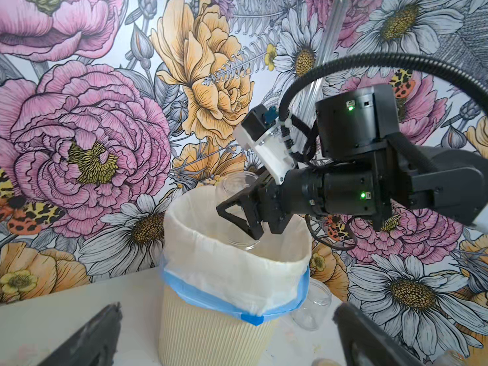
Laterally, the cream ribbed bin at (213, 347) lies away from the gripper tips by 3 cm left.
From the lens, the cream ribbed bin is about 36 cm away.
In the eye-in-hand camera, the up/down gap between the gripper's aim and the cream ribbed bin is 29 cm down.
